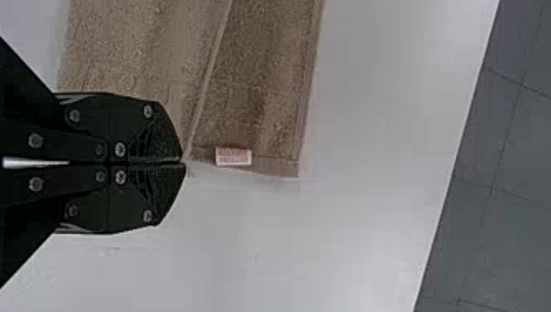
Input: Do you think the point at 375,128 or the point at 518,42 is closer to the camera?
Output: point at 375,128
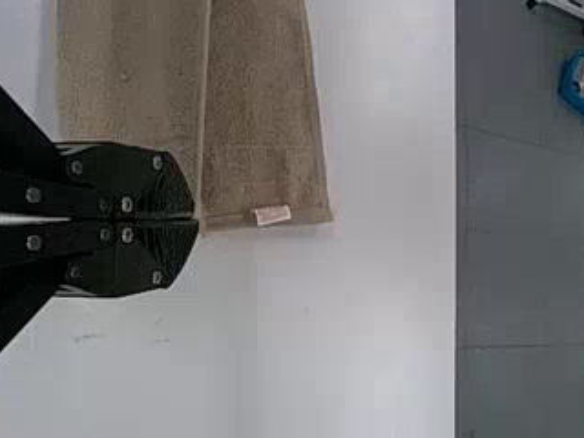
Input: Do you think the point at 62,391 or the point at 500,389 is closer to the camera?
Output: point at 62,391
